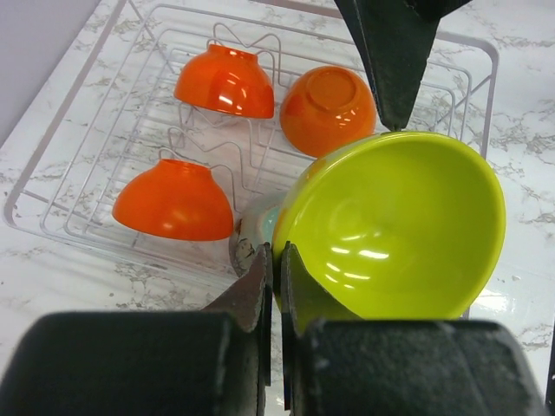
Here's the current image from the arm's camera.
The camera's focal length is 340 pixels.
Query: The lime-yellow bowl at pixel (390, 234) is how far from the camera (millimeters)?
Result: 190 mm.
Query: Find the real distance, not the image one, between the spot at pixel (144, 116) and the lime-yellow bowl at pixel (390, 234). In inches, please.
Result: 15.1 in.
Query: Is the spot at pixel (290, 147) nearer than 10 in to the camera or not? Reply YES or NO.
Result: NO.
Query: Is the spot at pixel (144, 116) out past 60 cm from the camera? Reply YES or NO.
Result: NO.
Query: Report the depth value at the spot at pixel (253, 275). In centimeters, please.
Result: 10.5 cm.
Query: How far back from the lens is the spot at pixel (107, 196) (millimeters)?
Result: 418 mm.
